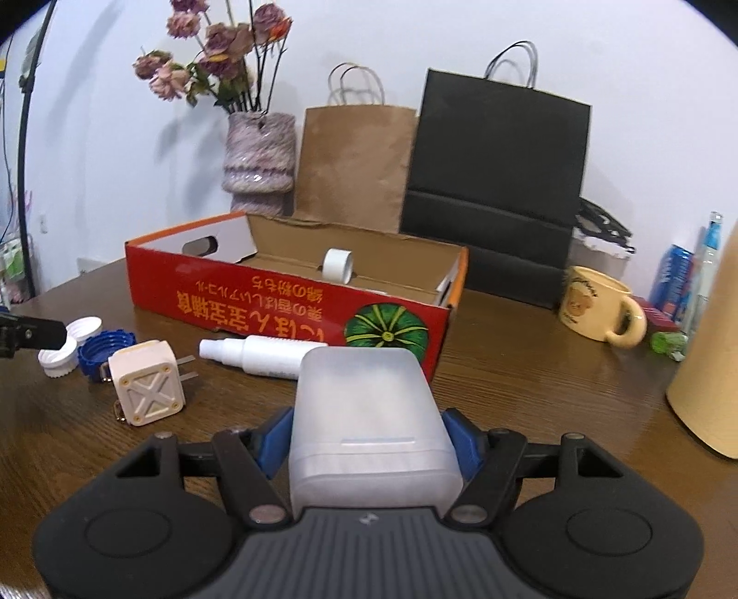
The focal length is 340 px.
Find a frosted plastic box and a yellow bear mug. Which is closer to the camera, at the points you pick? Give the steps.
Frosted plastic box: at (370, 437), depth ~ 10.3 cm
Yellow bear mug: at (595, 304), depth ~ 37.7 cm
Depths: 10.3 < 37.7
Closer to the camera: frosted plastic box
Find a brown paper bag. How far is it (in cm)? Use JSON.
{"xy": [354, 159], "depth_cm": 51.6}
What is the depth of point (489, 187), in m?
0.439
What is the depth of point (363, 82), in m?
0.508
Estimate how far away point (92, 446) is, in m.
0.150
